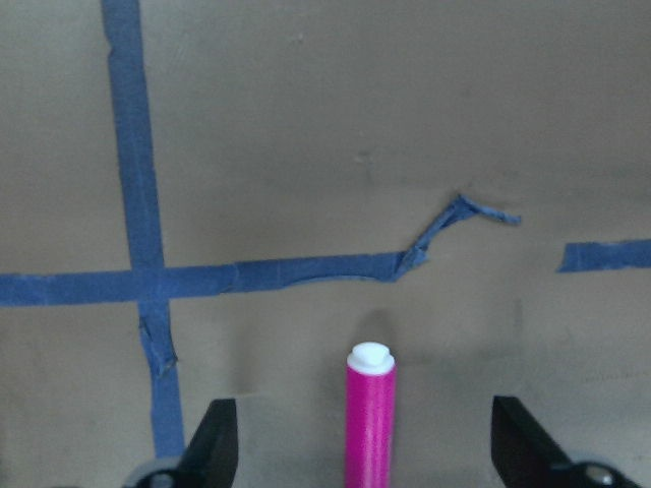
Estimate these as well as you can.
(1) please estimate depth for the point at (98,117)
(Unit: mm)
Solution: 136 mm
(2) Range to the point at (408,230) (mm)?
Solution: 152 mm
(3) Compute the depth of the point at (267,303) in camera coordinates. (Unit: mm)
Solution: 152 mm
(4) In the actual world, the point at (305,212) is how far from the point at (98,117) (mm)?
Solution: 67 mm
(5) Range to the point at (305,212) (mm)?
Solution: 148 mm
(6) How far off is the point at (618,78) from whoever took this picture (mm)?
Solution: 150 mm
